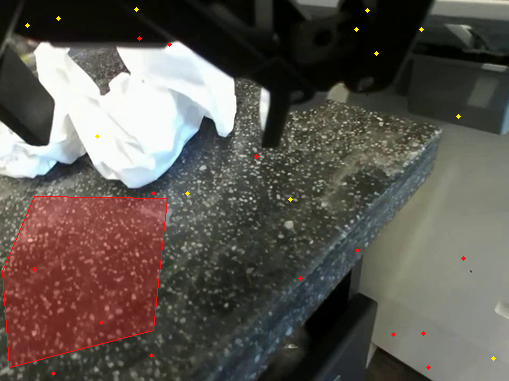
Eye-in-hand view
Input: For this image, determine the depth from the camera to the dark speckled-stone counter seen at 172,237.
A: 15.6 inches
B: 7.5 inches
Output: B: 7.5 inches
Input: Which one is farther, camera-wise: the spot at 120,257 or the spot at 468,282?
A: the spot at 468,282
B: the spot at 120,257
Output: A: the spot at 468,282
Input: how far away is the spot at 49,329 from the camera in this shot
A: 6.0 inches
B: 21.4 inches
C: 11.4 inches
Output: A: 6.0 inches
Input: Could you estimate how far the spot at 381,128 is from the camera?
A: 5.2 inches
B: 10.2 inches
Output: B: 10.2 inches
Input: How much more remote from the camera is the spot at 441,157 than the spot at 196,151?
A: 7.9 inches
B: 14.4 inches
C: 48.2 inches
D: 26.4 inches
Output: B: 14.4 inches
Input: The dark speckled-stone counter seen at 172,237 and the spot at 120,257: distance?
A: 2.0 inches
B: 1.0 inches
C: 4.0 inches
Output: B: 1.0 inches
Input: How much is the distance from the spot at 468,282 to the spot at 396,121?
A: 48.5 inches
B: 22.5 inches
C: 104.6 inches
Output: B: 22.5 inches
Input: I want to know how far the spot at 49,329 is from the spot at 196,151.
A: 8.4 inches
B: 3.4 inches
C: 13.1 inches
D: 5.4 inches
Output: D: 5.4 inches
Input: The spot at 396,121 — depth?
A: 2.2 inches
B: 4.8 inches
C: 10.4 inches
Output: C: 10.4 inches
